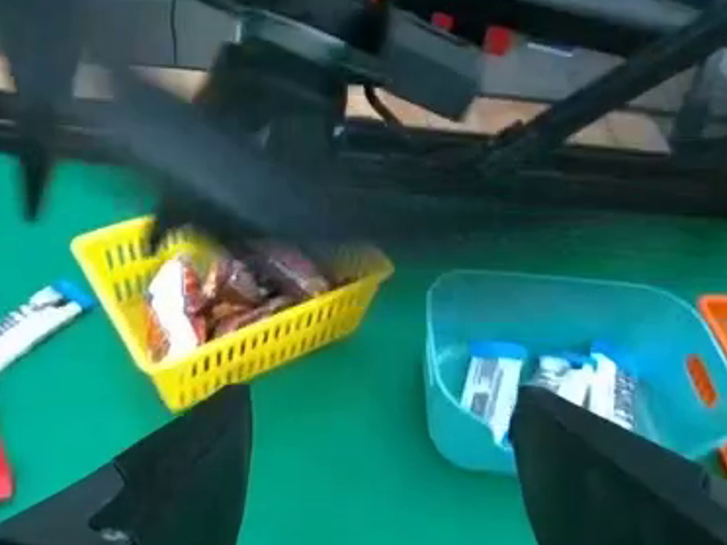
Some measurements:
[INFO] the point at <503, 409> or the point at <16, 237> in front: The point at <503, 409>
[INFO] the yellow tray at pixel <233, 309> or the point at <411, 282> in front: The yellow tray at pixel <233, 309>
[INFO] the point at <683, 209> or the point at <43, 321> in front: The point at <43, 321>
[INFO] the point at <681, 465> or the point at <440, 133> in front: The point at <681, 465>
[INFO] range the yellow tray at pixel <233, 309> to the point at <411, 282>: 135 millimetres
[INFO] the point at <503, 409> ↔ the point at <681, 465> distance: 271 millimetres
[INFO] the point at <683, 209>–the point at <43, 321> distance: 491 millimetres
